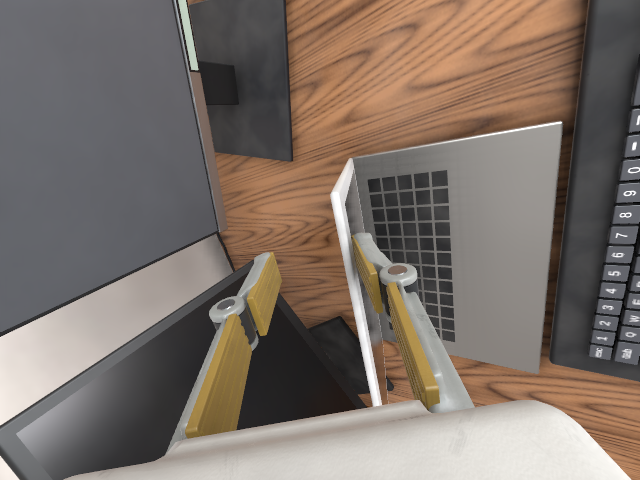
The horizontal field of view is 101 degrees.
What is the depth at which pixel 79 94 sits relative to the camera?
0.708 ft

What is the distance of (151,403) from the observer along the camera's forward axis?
0.27 meters

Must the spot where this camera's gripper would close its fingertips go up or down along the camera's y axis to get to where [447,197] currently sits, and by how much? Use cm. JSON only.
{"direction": "up", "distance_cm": 6.7}

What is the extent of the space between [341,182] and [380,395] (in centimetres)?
18.3

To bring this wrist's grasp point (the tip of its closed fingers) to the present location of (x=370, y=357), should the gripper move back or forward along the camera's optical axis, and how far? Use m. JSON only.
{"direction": "forward", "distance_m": 0.022}

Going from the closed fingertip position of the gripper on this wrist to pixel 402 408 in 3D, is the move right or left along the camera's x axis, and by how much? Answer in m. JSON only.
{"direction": "right", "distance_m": 0.019}

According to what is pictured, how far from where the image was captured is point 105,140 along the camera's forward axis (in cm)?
23.8

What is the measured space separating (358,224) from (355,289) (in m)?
0.10

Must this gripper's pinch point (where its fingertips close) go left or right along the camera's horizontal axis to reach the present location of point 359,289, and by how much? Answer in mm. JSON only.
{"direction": "right", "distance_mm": 30}

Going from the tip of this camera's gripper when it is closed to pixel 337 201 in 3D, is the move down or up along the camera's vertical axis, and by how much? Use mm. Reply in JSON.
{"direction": "up", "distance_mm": 42}

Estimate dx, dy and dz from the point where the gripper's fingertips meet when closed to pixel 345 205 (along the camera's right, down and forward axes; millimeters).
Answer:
(19, -42, 0)

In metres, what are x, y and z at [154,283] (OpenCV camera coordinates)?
(-0.306, 0.081, 0.493)

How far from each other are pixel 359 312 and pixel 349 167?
0.14 meters

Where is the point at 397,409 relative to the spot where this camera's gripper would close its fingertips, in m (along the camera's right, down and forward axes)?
(0.018, 0.014, -0.118)

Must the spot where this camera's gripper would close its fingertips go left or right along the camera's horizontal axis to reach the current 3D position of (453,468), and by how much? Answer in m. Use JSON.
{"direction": "right", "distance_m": 0.022}

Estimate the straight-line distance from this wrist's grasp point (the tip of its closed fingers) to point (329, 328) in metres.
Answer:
0.35

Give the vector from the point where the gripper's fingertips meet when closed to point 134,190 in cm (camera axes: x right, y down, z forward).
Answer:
(-18.4, -6.9, 9.7)

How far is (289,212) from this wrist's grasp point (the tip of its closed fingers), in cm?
28.3

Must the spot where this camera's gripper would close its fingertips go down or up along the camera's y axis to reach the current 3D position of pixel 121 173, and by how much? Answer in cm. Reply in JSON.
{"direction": "up", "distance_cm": 8.3}

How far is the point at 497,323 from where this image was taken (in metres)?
0.33
